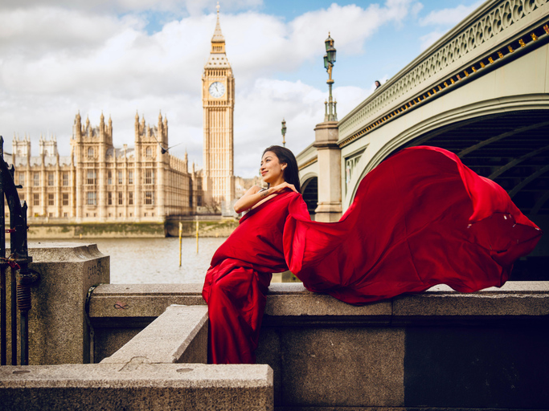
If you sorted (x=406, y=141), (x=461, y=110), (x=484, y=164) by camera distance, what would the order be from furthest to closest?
(x=484, y=164) → (x=406, y=141) → (x=461, y=110)

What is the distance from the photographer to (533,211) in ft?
44.3

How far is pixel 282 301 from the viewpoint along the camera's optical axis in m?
2.63

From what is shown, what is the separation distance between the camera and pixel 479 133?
826 cm

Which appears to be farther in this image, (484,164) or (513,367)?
(484,164)

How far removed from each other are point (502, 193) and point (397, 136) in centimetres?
680

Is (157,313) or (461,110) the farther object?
(461,110)

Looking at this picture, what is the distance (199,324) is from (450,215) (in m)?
1.49

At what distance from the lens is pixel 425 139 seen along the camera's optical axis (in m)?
8.53

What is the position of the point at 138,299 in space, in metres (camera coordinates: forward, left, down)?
(2.79, 0.83, 0.57)

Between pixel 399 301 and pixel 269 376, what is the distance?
136 centimetres

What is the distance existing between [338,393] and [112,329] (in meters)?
1.44

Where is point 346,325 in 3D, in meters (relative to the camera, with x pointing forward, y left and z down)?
(2.68, -0.41, 0.70)

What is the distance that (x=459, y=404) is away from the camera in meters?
2.64

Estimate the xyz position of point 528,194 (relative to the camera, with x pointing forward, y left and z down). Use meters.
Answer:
(13.50, -7.38, -0.31)

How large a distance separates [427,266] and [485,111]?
12.6 feet

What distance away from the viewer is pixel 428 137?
8.31m

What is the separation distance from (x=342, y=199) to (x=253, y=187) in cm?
1049

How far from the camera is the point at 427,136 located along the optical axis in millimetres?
8174

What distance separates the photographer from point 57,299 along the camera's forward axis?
278 cm

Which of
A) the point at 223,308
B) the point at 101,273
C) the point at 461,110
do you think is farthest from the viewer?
the point at 461,110

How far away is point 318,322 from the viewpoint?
8.70 feet

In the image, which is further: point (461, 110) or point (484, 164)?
point (484, 164)
